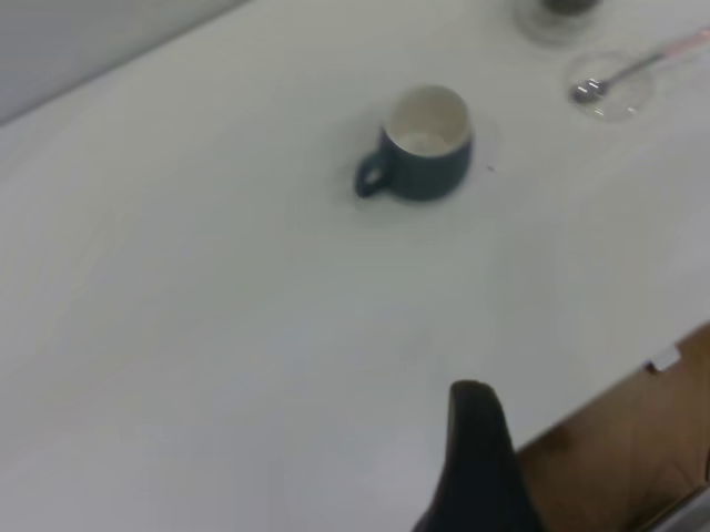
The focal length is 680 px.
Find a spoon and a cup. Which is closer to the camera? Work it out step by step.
Spoon: pixel (590, 91), depth ≈ 72.1 cm
Cup: pixel (419, 163), depth ≈ 60.5 cm
Depths: 60.5 < 72.1
Closer: cup
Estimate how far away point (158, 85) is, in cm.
74.3
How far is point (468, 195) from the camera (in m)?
0.68
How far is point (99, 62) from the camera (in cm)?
74.1
